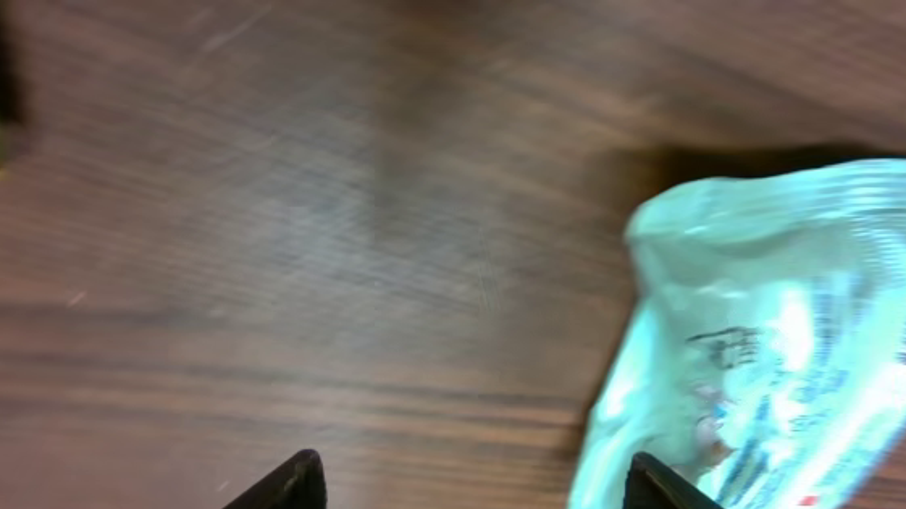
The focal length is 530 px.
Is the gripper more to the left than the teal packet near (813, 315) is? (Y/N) Y
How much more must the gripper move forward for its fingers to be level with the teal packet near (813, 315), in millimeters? About 16 millimeters
